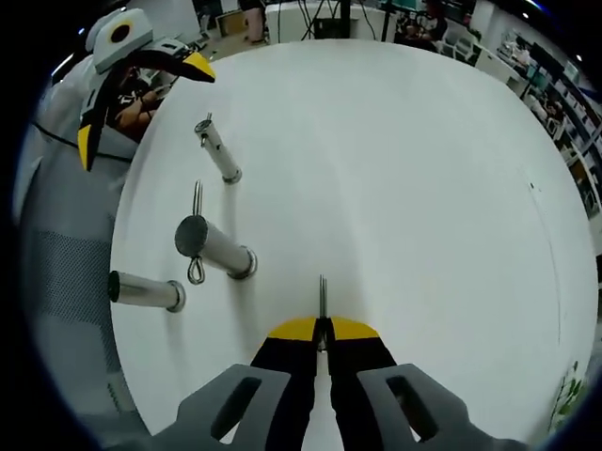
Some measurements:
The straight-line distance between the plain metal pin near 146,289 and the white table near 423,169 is 0.24 metres.
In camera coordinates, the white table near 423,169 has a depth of 0.16 metres.
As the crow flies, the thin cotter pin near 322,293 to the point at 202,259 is 0.08 metres.
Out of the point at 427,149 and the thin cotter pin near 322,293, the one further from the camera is the point at 427,149.
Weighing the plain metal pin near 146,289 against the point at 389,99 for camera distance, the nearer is the plain metal pin near 146,289.
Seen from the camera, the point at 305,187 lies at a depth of 0.15 metres.
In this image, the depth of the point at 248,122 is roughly 0.19 metres.
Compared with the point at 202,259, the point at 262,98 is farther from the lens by 0.13 metres.
